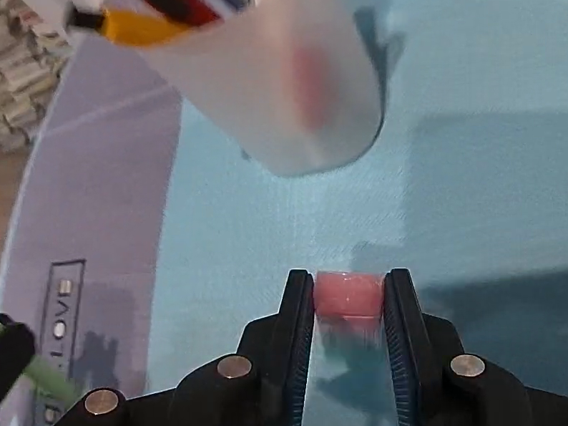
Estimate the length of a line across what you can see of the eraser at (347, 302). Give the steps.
Physical size: about 1.4 cm
Endpoints: (346, 320), (349, 273)
Size in the image = sqrt((349 - 346)^2 + (320 - 273)^2) = 47 px
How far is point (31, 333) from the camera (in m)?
0.141
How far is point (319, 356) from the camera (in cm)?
15.9
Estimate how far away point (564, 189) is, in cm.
15.5
